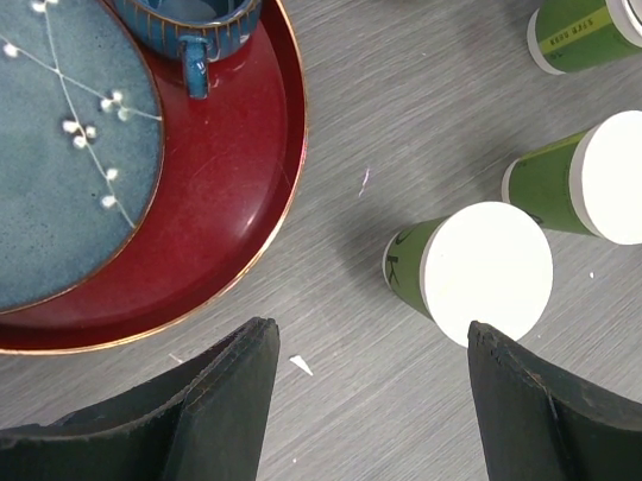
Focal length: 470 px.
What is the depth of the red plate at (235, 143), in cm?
29.7
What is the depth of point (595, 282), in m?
0.444
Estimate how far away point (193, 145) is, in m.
0.312
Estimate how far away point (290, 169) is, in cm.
32.1
